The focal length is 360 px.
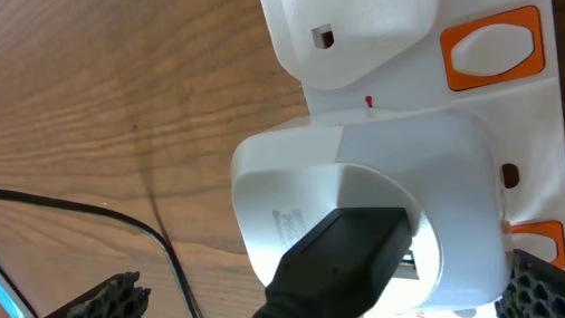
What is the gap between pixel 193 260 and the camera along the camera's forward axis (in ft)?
0.74

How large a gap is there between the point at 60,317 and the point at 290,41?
0.09m

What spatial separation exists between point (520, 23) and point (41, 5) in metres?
0.25

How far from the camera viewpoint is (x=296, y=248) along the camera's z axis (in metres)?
0.06

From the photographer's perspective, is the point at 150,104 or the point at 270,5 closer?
the point at 270,5

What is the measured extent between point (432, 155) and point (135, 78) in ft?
0.57

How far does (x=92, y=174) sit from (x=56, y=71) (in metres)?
0.07

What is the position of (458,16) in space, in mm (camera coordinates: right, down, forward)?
(41, -33, 81)

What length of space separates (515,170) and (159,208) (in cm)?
19.6

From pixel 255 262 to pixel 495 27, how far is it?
8.4cm

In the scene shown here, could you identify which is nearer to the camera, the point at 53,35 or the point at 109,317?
the point at 109,317

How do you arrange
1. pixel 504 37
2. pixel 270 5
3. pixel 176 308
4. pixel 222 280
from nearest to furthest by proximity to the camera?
pixel 504 37
pixel 270 5
pixel 222 280
pixel 176 308

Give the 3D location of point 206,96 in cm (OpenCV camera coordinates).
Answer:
(-3.6, -2.9, 17.3)

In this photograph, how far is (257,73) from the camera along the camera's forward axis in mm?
152

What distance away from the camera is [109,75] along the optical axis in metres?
0.21

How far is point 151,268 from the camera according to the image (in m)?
0.26

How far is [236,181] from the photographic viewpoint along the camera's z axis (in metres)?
0.09

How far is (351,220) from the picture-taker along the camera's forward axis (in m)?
0.07

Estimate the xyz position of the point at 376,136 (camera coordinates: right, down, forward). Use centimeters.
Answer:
(2.0, -0.5, 7.5)

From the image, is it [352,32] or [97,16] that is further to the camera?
[97,16]

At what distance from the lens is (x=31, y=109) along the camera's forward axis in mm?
277

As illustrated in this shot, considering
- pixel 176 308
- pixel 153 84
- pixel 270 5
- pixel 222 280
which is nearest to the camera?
pixel 270 5

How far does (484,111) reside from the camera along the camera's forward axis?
0.09 meters
